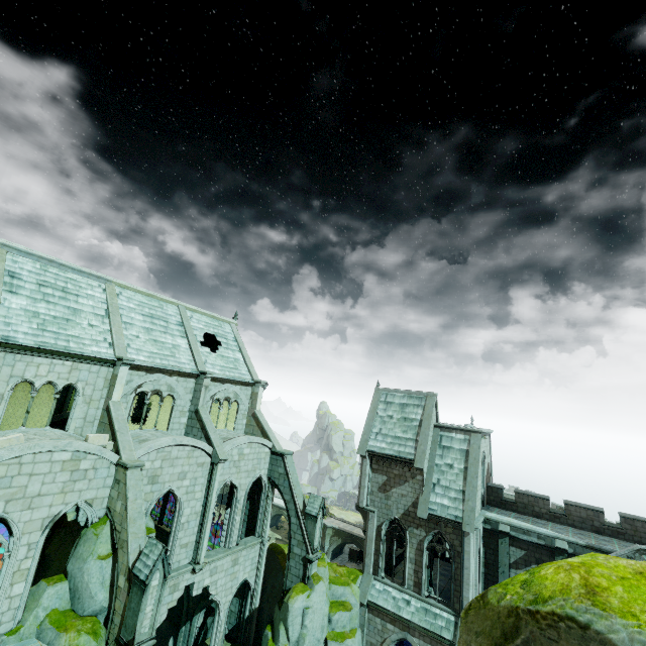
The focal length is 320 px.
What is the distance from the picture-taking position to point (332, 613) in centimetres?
2094

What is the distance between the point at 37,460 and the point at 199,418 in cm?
963

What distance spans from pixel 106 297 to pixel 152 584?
17453 millimetres

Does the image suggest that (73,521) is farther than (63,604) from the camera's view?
Yes

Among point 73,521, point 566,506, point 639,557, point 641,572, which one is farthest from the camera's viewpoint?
point 73,521

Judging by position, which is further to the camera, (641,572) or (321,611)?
(321,611)

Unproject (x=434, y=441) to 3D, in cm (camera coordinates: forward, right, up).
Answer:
(2594, 896, -952)

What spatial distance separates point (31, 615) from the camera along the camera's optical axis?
13.2 m

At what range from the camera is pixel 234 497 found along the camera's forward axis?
2262 cm

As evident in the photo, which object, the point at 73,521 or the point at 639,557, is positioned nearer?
the point at 639,557

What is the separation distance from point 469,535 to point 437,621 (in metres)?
5.76

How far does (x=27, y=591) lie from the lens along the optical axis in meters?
13.4

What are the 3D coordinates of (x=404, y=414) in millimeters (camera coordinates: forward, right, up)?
(27250, 6855, -7707)

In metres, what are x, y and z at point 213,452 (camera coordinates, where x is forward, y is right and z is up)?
(21.02, -7.13, -8.44)

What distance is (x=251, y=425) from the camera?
27.6m

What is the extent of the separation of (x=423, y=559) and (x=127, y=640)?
60.2 feet

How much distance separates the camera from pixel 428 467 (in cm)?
2488

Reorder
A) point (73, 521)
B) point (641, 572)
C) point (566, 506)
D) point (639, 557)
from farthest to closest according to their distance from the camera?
point (73, 521) > point (566, 506) > point (639, 557) > point (641, 572)

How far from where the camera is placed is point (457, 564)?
21.6m

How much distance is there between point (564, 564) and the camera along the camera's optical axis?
470 centimetres

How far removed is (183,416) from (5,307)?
1180cm

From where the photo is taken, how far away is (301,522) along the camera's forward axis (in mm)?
22594

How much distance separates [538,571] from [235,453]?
68.8ft
